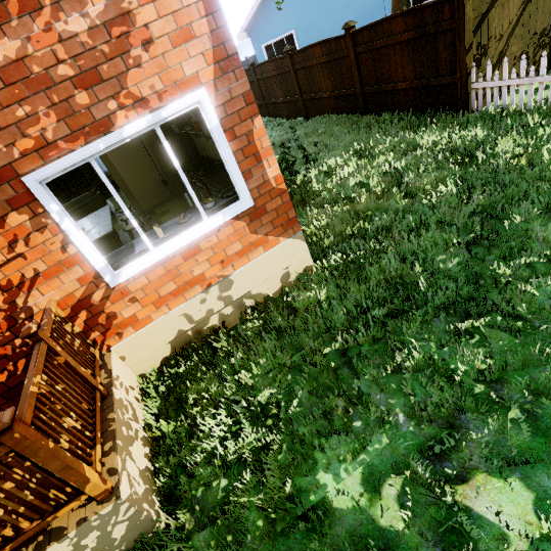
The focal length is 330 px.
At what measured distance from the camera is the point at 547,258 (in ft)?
12.5

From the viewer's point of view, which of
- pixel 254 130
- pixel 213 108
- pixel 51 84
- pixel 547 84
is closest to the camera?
pixel 51 84

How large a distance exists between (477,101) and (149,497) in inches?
373

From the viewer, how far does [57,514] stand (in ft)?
7.66

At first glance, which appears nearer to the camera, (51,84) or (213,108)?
(51,84)

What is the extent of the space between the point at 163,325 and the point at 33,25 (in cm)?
324

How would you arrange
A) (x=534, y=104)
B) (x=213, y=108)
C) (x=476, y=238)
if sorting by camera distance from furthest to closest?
(x=534, y=104), (x=476, y=238), (x=213, y=108)

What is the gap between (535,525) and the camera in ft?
7.18

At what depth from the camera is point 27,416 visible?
6.96 feet

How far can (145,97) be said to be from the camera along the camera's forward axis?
10.6ft

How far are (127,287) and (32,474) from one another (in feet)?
6.56

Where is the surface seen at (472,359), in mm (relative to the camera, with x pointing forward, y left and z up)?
(3155, -1839, -787)

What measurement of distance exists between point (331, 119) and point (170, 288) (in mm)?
9269

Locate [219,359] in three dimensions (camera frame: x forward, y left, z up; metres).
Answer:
(4.29, 0.75, -1.11)

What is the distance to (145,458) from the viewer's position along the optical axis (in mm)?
3231

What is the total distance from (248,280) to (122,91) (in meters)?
2.63

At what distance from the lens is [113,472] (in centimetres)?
262

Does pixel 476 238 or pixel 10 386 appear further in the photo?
pixel 476 238

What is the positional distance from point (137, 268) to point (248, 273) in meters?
1.48

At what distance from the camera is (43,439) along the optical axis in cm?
212

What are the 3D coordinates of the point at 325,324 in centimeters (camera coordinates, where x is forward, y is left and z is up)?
(419, -63, -63)

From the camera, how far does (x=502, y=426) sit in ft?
8.81
